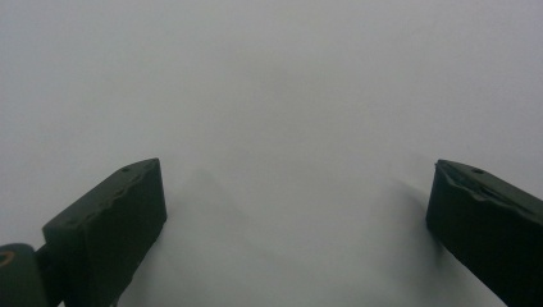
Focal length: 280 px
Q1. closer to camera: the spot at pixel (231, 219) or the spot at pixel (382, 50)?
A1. The spot at pixel (231, 219), by the look of it.

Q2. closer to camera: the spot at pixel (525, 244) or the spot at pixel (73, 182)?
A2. The spot at pixel (525, 244), by the look of it.

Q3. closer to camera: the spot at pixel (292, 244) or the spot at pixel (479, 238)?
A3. The spot at pixel (479, 238), by the look of it.

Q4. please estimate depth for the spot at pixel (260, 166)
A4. The depth is 106 mm.

